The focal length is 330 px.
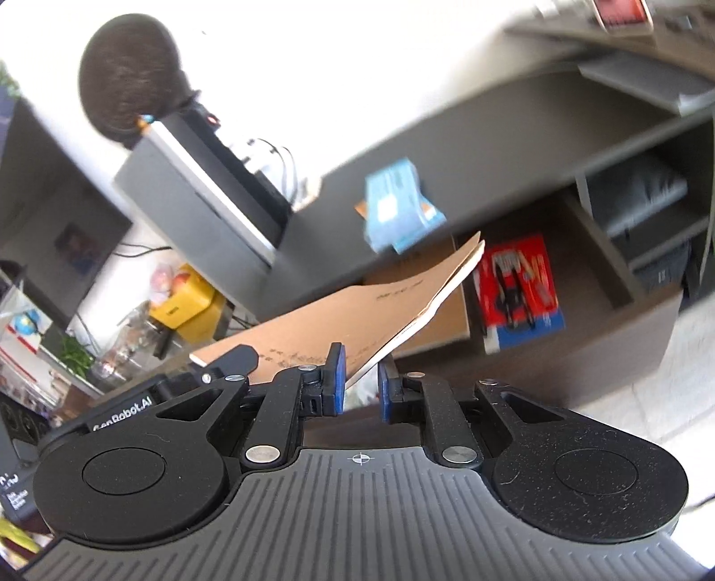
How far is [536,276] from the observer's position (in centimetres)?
46.2

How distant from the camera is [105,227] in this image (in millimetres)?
901

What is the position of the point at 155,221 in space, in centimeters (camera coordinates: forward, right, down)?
(72.6, -54.1, -16.4)

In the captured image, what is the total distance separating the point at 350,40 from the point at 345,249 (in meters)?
0.52

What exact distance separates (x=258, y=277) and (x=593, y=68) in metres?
0.96

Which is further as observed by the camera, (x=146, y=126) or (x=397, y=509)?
(x=146, y=126)

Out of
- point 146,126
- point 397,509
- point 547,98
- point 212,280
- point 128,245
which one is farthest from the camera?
point 128,245

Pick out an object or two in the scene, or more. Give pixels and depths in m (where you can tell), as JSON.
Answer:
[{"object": "red package", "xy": [519, 291], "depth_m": 0.466}, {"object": "drawer", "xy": [648, 322]}]

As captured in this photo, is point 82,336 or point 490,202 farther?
point 82,336

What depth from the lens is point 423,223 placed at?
43.2 centimetres

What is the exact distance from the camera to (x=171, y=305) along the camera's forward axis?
101.2cm

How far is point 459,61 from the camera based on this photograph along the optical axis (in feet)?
2.12

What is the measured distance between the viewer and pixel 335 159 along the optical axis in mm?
843

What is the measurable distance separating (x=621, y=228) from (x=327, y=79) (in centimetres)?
73.0

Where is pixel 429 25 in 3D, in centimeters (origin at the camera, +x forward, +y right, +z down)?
(58.8, 14.7, -60.0)

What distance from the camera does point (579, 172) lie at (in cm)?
35.0

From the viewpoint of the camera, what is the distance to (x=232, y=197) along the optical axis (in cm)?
74.7

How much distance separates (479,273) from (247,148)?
59.9cm
